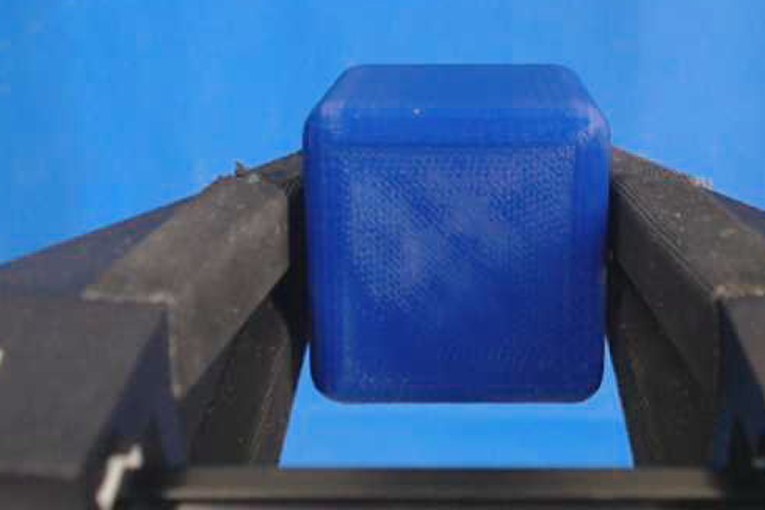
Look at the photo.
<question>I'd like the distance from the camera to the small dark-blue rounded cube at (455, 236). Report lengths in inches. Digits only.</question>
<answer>5.0</answer>
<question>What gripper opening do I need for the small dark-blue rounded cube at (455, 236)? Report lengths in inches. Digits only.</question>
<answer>1.5</answer>
